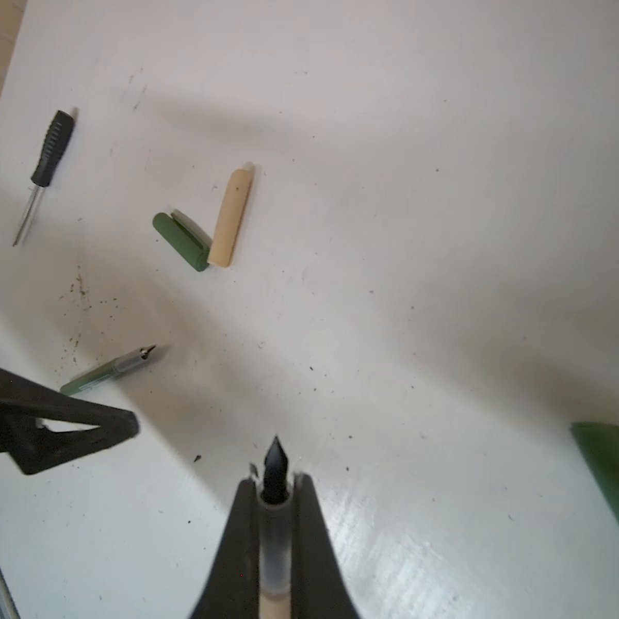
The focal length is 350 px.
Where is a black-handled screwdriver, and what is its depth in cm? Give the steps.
Location: (62, 125)
Edges: (14, 246), (67, 113)
Size in the image = √((67 − 14)² + (246 − 113)²) = 143 px
Physical size ≈ 14.7 cm
Depth = focal length × physical size ÷ size in the image = 350 × 14.7 ÷ 143 = 36.0 cm
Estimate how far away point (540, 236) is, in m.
0.14
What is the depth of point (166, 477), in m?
0.23
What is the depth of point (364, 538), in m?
0.16
